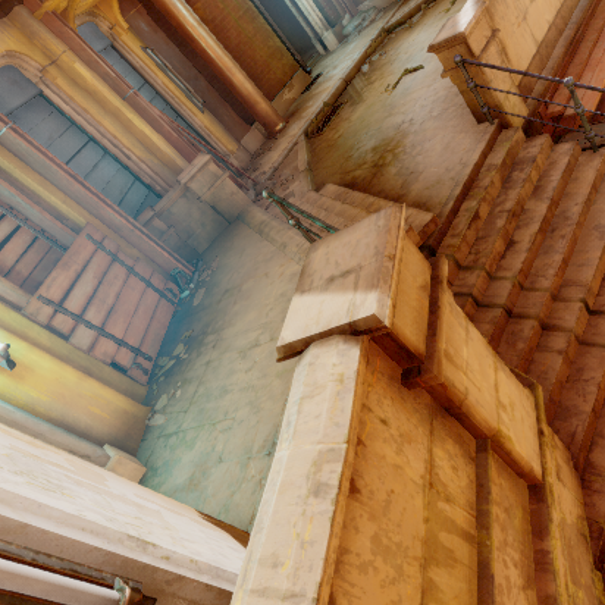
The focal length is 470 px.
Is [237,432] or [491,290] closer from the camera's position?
[237,432]

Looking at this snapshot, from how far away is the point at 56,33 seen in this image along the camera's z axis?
7591 mm

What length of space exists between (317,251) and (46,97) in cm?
683

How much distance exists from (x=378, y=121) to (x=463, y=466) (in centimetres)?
729

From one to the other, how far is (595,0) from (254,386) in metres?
7.80

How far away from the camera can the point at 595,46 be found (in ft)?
20.1

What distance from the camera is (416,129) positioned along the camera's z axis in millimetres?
7019

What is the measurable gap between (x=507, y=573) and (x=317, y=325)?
5.20 ft

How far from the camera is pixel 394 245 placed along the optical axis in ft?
6.73

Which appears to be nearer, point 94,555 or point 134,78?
point 94,555

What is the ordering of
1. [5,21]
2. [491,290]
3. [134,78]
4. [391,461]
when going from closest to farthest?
[391,461] < [491,290] < [5,21] < [134,78]

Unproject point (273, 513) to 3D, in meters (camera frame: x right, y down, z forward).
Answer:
(-0.08, 0.69, 1.57)

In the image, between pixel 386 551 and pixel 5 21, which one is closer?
pixel 386 551

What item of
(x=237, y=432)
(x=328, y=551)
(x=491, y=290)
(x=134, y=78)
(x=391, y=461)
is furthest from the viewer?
(x=134, y=78)

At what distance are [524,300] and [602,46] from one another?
14.2 ft

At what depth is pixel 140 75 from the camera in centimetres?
1000

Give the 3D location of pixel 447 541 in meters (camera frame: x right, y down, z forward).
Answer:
(0.63, 1.03, 1.97)

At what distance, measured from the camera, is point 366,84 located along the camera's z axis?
10057mm

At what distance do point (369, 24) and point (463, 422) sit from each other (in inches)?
515

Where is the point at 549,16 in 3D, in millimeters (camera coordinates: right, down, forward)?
(3538, -4078, 6196)

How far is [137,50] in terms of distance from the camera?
995cm

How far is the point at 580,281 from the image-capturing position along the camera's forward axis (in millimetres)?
4372

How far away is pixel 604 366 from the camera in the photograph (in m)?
3.91
